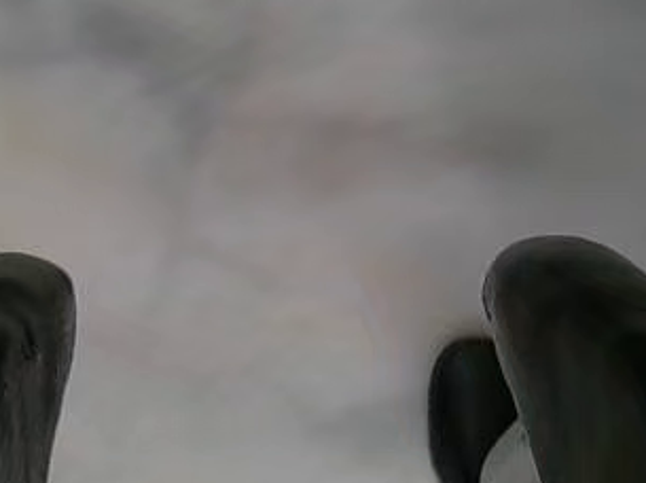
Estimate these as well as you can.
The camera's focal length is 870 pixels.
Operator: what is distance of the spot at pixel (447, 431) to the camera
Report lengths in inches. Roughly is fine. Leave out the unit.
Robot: 24
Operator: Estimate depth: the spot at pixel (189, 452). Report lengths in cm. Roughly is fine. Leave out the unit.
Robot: 64
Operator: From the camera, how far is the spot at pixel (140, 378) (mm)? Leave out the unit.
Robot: 636
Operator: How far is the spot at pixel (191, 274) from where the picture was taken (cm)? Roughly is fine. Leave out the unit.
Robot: 63
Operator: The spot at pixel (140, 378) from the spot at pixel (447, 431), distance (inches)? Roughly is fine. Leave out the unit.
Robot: 9
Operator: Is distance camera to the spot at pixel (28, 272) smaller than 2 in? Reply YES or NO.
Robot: NO.
